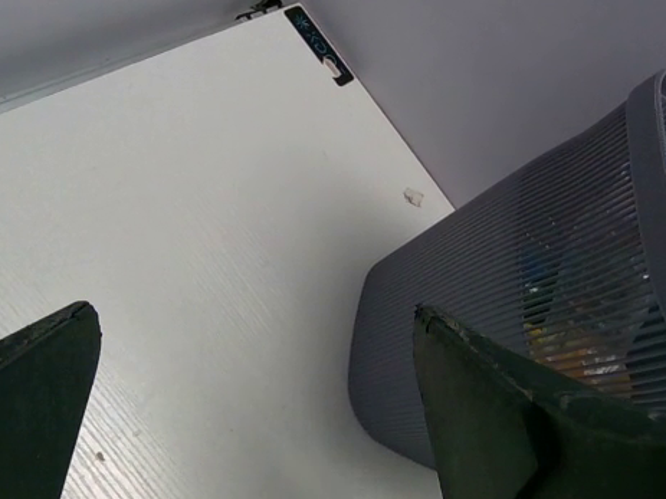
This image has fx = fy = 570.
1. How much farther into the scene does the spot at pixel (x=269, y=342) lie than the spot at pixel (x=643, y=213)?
16.6 centimetres
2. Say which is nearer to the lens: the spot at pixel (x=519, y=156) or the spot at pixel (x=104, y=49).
The spot at pixel (x=104, y=49)
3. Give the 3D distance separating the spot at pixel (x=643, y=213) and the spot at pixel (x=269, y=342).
28.9 centimetres
